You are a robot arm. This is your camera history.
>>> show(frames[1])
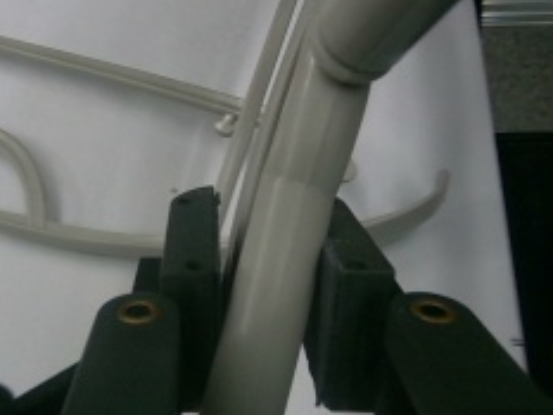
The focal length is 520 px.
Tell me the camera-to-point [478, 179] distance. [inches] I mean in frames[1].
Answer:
9.1 inches
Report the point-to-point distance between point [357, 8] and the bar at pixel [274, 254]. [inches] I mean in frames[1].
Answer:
1.5 inches
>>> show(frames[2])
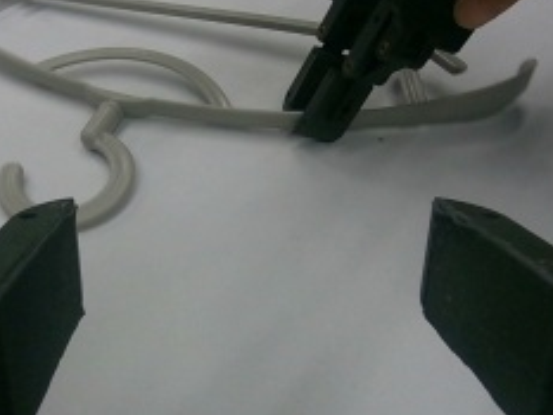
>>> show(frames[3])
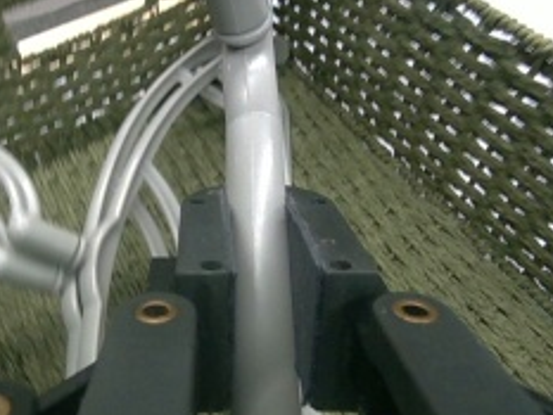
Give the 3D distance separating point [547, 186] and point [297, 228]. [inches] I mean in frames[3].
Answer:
7.0 inches
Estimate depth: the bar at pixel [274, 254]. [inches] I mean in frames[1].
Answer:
3.3 inches
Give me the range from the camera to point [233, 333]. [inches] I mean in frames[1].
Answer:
3.2 inches
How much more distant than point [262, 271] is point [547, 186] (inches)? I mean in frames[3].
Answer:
5.3 inches
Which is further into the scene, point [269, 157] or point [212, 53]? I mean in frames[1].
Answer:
Point [212, 53]
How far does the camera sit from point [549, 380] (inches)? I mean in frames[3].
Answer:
9.7 inches
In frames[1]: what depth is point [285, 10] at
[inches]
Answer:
11.3 inches
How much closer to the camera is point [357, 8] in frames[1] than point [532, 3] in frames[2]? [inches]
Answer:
13.0 inches
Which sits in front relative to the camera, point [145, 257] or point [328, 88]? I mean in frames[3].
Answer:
Point [145, 257]
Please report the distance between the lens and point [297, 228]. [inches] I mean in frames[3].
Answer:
3.7 inches
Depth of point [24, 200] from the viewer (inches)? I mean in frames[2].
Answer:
8.9 inches
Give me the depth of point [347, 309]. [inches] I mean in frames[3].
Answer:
3.2 inches
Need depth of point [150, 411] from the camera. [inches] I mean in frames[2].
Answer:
6.8 inches
